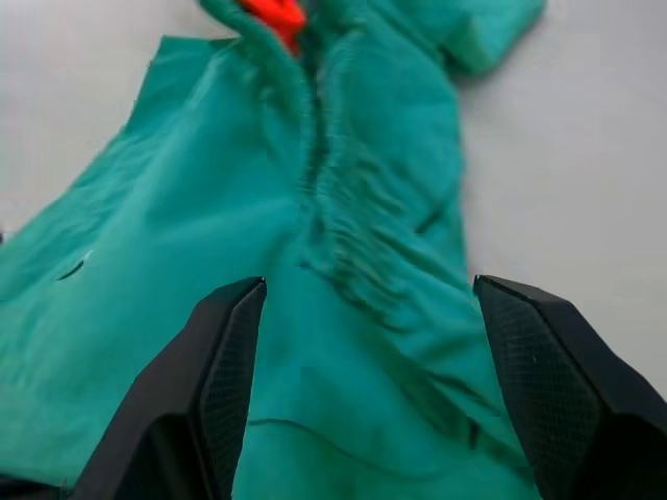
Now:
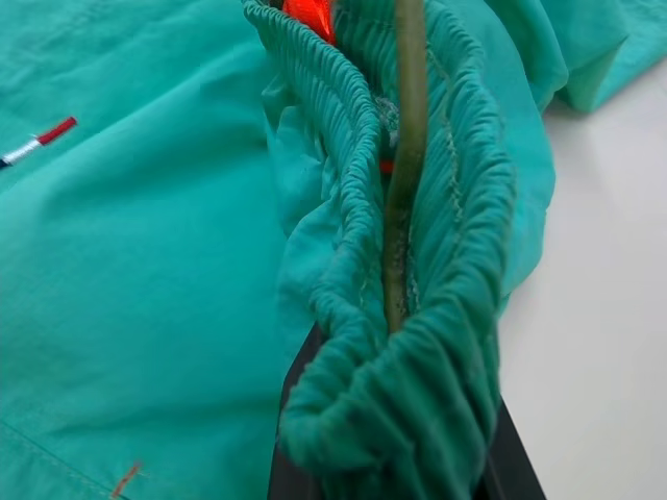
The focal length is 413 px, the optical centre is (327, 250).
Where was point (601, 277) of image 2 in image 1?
[543, 196]
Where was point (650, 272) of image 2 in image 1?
[580, 180]
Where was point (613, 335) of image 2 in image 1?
[568, 235]
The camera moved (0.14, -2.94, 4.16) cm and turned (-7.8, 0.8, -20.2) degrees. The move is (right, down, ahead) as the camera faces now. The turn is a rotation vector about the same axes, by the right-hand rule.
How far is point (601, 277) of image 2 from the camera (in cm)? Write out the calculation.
In image 1: (543, 196)
Lens distortion: small
Corrected for the turn = (543, 196) rotated by (7.8, -0.8, 20.2) degrees = (554, 218)
Disparity in y = 218 - 277 = -59 px
Pixels from centre = 218 - 250 = -32 px
Depth = (focal length * move down - pixels from centre * move ahead) / disparity = (413 * (-2.94) - (-32) * 4.16) / (-59) = (-1214.22 - (-133.12)) / (-59) = -1081.1 / (-59) = 18.3 cm
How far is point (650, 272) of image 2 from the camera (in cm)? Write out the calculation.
In image 1: (580, 180)
Lens distortion: small
Corrected for the turn = (580, 180) rotated by (7.8, -0.8, 20.2) degrees = (595, 216)
Disparity in y = 216 - 272 = -56 px
Pixels from centre = 216 - 250 = -34 px
Depth = (focal length * move down - pixels from centre * move ahead) / disparity = (413 * (-2.94) - (-34) * 4.16) / (-56) = (-1214.22 - (-141.44)) / (-56) = -1072.78 / (-56) = 19.2 cm
